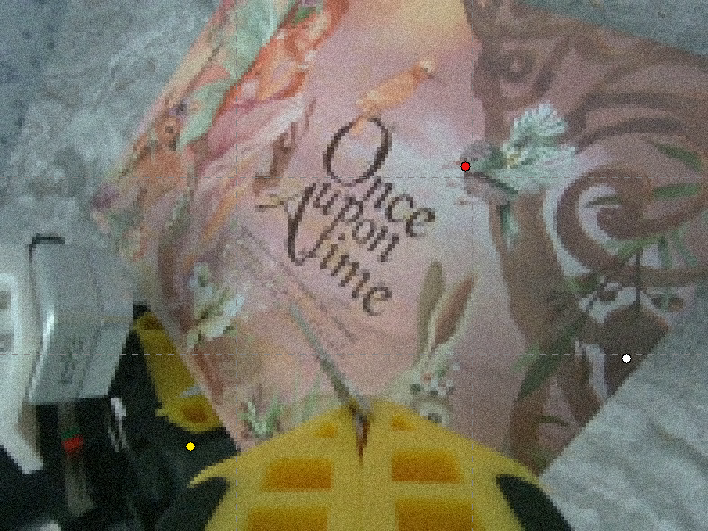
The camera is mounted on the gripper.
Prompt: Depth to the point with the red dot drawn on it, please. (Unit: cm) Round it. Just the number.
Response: 14

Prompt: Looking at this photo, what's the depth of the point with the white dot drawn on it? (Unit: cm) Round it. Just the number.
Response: 10

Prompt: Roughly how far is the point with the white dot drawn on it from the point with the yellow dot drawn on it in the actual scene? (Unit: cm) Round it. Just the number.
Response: 15

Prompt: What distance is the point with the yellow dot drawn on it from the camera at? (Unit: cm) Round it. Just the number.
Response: 16

